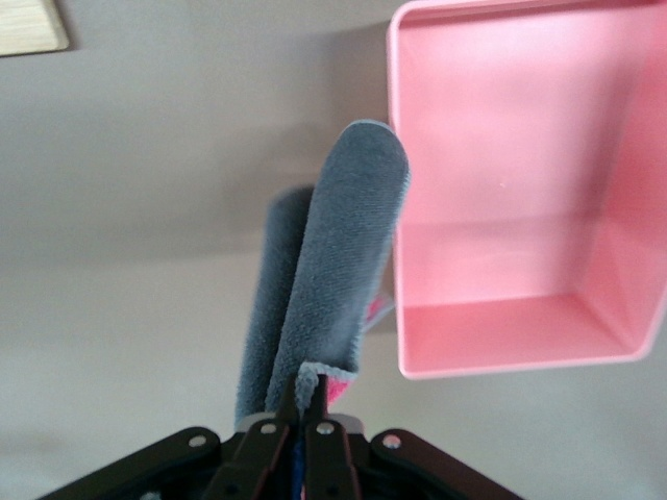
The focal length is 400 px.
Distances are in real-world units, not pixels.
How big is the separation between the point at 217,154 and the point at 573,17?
0.331m

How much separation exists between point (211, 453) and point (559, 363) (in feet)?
1.267

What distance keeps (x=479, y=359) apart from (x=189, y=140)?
1.165 ft

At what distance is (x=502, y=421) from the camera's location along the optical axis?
0.590 metres

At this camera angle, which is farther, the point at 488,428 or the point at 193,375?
the point at 488,428

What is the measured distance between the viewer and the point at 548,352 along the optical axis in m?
0.402

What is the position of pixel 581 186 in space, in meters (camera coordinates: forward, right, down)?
(0.407, 0.249, -0.066)

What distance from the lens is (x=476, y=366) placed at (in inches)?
15.66

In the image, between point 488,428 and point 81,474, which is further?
point 81,474

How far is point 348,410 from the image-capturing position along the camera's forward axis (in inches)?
22.54

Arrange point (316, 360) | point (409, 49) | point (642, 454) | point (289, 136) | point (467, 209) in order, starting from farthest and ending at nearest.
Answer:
point (642, 454) > point (467, 209) > point (289, 136) > point (409, 49) > point (316, 360)

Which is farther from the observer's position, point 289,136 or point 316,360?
point 289,136

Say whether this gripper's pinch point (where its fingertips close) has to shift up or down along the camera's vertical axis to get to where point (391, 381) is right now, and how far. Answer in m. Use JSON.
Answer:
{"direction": "down", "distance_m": 0.116}

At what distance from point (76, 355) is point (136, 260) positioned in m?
0.178

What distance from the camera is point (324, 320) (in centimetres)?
16.6

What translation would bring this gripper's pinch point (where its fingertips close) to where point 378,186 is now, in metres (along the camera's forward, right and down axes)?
(0.017, 0.030, -0.089)

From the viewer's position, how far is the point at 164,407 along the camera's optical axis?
1.843 ft

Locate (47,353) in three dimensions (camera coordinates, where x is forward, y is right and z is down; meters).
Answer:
(0.507, -0.366, 0.130)

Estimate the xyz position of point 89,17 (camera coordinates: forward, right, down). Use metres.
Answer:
(0.326, -0.201, -0.191)

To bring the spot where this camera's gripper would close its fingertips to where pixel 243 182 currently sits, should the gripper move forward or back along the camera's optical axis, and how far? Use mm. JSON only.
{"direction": "forward", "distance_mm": 236}

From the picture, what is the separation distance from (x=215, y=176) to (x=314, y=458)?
34.1 centimetres

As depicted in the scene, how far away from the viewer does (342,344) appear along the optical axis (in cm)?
16.6

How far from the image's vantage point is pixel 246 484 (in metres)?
0.087

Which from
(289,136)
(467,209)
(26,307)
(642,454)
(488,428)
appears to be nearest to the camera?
(289,136)

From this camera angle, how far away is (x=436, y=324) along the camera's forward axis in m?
0.452

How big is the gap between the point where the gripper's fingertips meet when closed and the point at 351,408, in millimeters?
439

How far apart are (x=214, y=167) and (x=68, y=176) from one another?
0.145 metres
